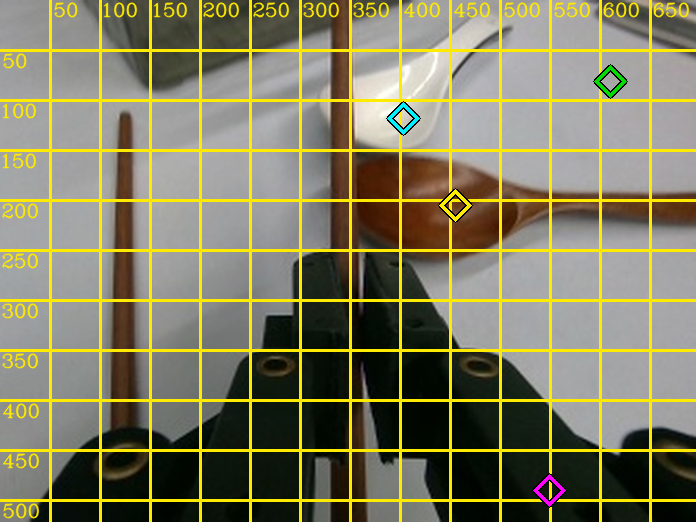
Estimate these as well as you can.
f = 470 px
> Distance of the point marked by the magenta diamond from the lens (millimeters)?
50 mm
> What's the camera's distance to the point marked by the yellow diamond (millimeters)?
173 mm
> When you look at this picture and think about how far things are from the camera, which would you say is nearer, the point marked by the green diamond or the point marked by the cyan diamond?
the point marked by the cyan diamond
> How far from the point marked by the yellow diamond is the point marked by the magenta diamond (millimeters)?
132 mm
